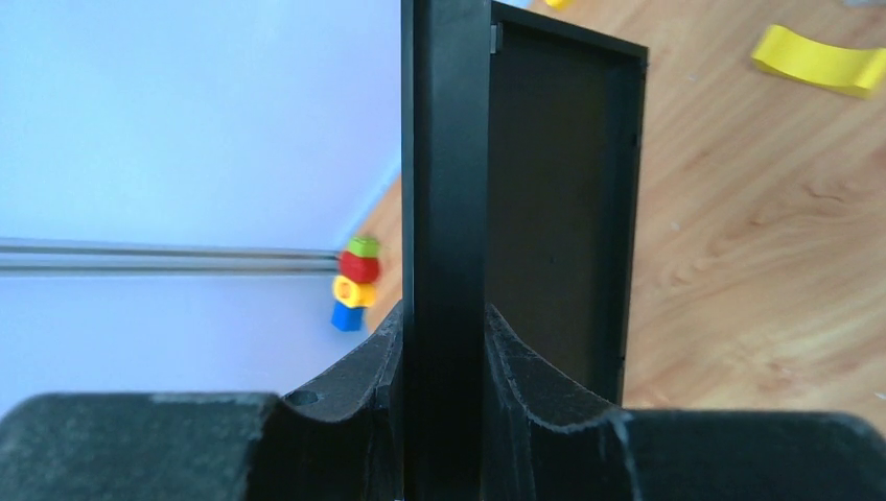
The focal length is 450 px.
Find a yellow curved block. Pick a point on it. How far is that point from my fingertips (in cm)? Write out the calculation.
Where the fingertips would meet: pixel (446, 307), depth: about 14.9 cm
Yellow curved block: pixel (844, 70), depth: about 30.2 cm
Forward = object depth - fingertip depth = 30.2 - 14.9 = 15.3 cm
Right of the fingertips: about 26.7 cm
Down from the fingertips: about -14.2 cm
Distance = sqrt(forward^2 + right^2 + down^2) = sqrt(15.3^2 + 26.7^2 + (-14.2)^2) = 33.9 cm
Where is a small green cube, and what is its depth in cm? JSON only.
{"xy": [364, 245], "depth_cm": 64.6}
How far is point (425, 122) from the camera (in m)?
0.100
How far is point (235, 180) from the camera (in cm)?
53.7
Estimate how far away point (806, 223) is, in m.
0.324
